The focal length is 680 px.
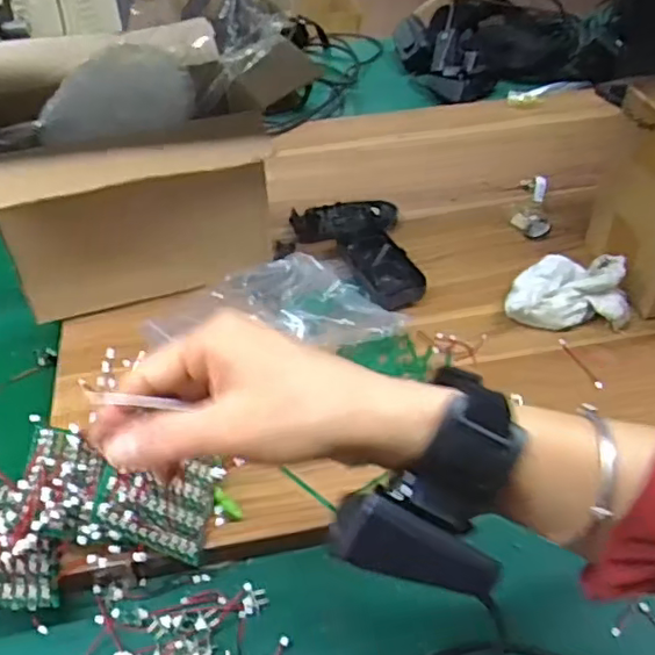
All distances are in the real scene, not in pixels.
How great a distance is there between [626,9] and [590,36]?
20.6 cm

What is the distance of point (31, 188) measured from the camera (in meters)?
0.50

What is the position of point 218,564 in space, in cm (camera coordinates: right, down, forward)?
(-7.7, 16.8, 47.9)

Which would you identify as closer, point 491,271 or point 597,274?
point 597,274

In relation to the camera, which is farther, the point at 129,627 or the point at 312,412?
the point at 129,627

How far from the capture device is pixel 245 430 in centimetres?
26.9

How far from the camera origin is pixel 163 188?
0.61 m

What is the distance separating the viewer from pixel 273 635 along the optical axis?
0.44 m

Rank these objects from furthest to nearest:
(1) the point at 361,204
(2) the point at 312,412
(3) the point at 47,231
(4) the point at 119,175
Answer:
(1) the point at 361,204 > (3) the point at 47,231 > (4) the point at 119,175 > (2) the point at 312,412

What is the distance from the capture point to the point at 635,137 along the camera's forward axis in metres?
0.58

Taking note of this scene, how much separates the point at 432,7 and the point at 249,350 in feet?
3.30

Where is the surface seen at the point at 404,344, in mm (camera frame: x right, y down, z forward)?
(68, 15, 596)

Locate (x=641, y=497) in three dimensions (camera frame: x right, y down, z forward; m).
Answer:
(0.127, 0.069, 0.275)

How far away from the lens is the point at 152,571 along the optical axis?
47.3 centimetres

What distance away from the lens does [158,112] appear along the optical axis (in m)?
0.57

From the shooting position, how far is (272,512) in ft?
1.58

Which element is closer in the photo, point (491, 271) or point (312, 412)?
point (312, 412)

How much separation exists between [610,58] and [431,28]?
28.9cm

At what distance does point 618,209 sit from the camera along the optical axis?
0.62m

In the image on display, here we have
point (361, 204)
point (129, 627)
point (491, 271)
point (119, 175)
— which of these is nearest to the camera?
point (129, 627)

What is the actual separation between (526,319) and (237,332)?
15.19 inches

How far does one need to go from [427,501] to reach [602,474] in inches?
2.79

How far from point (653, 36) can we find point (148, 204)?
84.4 cm
